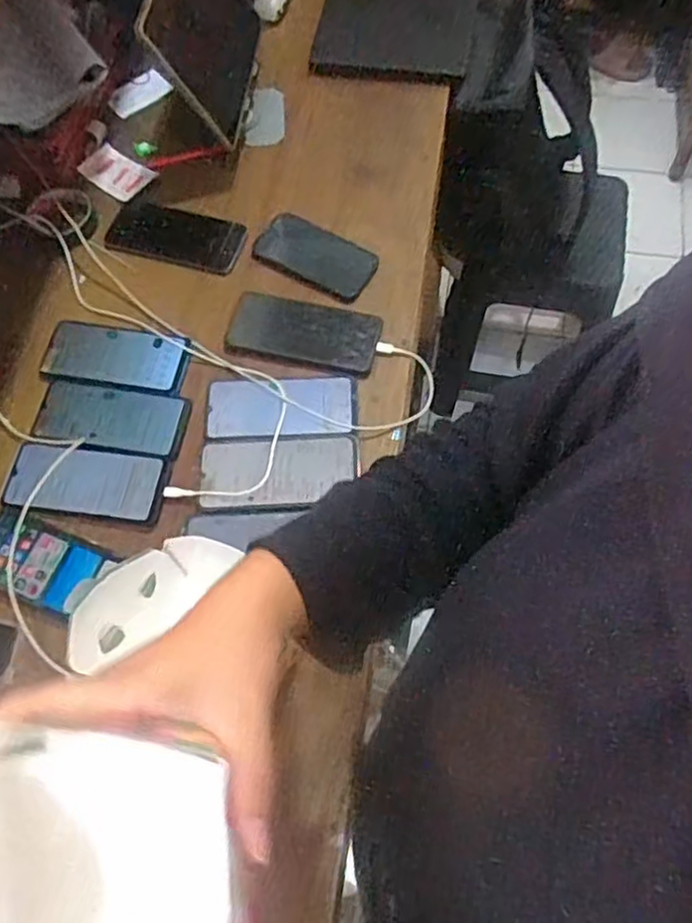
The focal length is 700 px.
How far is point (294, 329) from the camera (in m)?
0.800
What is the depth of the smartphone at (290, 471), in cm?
73.7
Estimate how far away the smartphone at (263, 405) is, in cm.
76.7
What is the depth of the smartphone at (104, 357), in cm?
79.8
